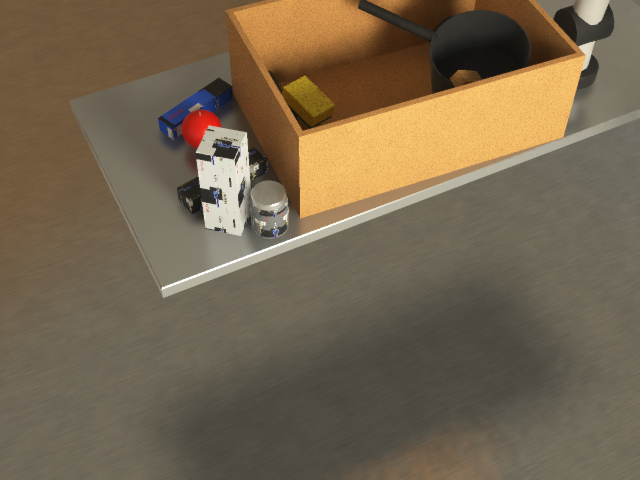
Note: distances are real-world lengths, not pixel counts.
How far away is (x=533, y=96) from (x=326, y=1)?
0.480 metres

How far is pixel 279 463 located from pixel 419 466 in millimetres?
332

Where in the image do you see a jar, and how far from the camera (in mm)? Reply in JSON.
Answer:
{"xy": [269, 209], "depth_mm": 1787}

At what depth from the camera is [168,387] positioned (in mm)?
2420

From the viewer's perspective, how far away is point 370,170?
1.868 m

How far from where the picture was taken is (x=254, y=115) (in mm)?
1995

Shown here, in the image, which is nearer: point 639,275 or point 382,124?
point 382,124

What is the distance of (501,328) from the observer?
2.540 meters

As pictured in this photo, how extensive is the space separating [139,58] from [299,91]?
140.8 cm

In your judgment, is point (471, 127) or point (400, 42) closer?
point (471, 127)

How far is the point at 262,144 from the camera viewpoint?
2005mm

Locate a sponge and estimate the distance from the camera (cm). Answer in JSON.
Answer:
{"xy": [308, 102], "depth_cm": 197.6}

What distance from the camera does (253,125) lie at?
2031mm

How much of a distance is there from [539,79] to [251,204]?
60.9 cm

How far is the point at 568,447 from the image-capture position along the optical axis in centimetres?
231.8

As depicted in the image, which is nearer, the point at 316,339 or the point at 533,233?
the point at 316,339

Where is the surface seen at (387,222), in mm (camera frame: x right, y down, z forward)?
(194, -50, 2776)

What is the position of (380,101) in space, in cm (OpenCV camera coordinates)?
(13.2, -30.2, 210.5)

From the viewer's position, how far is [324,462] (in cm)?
229.0
